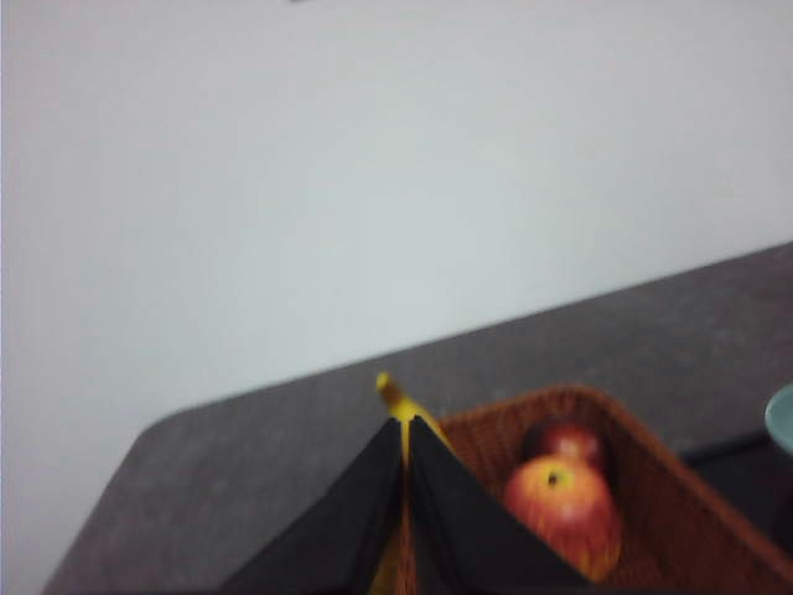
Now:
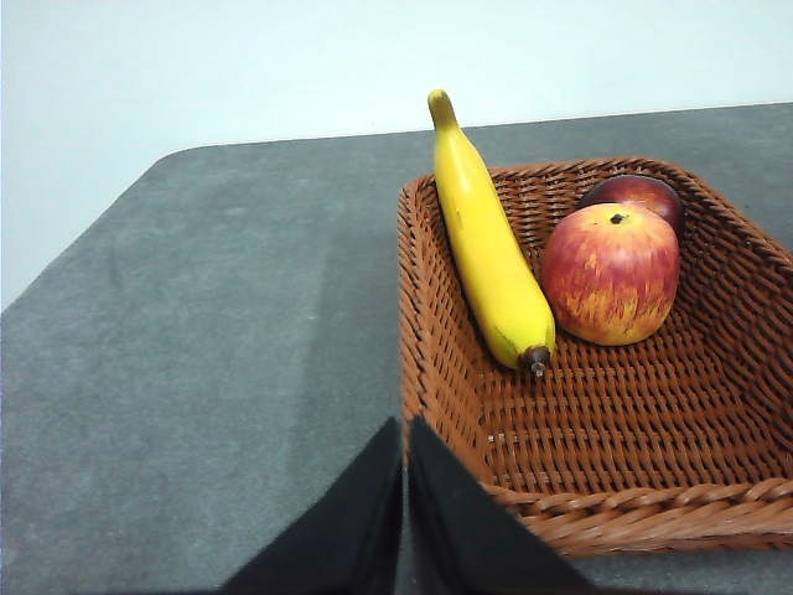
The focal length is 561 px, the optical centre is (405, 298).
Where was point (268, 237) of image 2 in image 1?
[253, 512]
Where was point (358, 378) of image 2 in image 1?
out of view
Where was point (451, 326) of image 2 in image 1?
out of view
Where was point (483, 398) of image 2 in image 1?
out of view
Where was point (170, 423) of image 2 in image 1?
out of view
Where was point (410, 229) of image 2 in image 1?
hidden
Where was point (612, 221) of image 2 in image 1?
[549, 482]
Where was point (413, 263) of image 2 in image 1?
hidden
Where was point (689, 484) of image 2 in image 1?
out of view
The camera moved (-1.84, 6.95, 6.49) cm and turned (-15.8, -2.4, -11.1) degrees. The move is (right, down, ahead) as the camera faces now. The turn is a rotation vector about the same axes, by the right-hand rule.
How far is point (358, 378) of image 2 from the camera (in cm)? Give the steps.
In image 1: out of view, so can't triangulate
Depth ≈ 31.3 cm
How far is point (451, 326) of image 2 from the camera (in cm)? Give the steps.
In image 1: out of view, so can't triangulate
Depth ≈ 28.7 cm
